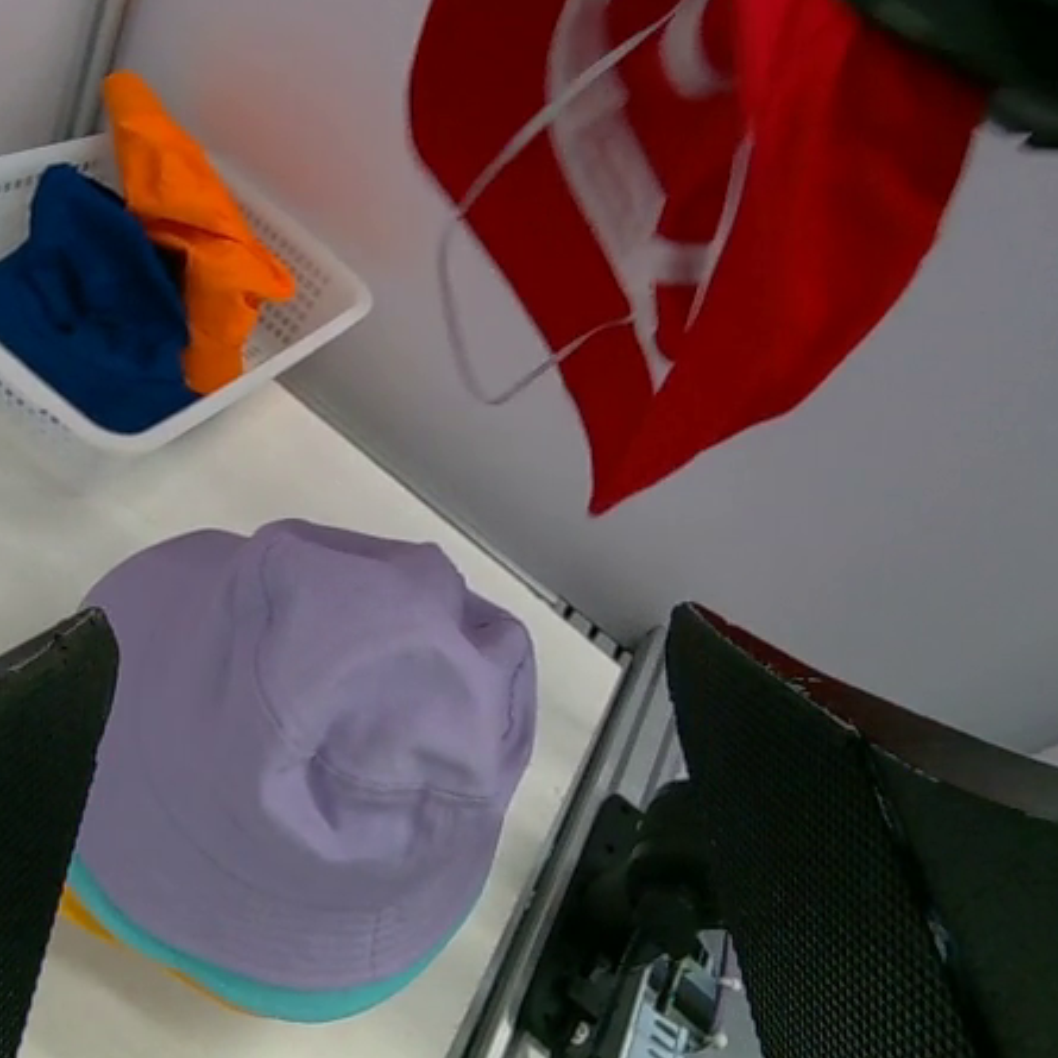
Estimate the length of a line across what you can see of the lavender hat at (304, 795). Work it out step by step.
Real size ≈ 20.5 cm
Endpoints: (295, 992), (317, 527)
Size in pixels = √((317 − 295)² + (992 − 527)²) = 466 px
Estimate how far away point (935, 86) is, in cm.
27.1
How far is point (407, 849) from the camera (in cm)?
37.6
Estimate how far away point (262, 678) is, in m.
0.351
